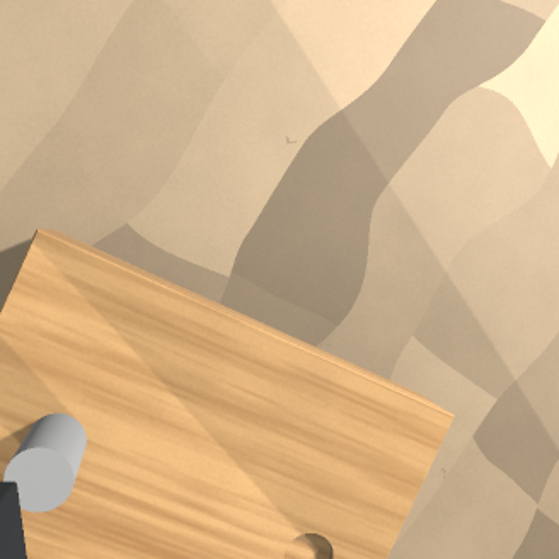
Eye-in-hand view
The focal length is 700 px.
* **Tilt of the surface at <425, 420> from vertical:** 90 deg
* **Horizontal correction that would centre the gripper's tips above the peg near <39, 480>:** 4.5 cm
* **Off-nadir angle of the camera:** 11 deg
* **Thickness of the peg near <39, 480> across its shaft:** 1.4 cm
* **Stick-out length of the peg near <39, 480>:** 2.8 cm
